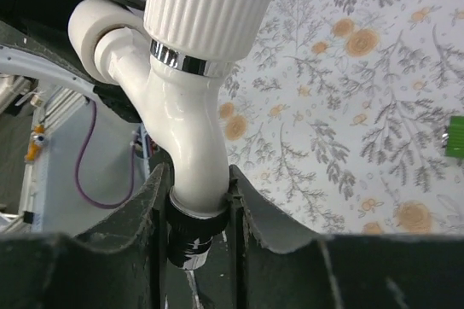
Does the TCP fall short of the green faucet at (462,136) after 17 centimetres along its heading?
No.
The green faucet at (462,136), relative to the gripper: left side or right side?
Right.
